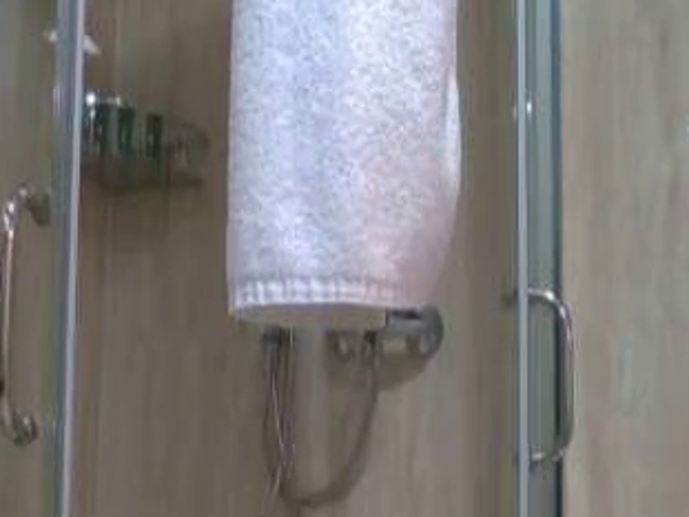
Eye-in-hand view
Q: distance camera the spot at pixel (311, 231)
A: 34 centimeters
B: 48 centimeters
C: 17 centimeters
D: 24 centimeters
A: B
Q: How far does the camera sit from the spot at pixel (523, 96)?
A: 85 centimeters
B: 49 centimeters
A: A
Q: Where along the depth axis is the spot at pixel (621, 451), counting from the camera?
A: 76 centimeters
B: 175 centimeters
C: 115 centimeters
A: C
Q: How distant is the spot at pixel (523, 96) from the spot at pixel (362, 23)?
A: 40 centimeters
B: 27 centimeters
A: A
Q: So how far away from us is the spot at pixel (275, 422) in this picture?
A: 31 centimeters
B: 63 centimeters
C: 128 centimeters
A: C
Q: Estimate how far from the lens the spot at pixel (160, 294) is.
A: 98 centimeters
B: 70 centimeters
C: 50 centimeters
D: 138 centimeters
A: D
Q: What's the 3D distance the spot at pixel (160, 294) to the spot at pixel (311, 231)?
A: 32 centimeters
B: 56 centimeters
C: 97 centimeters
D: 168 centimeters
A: C
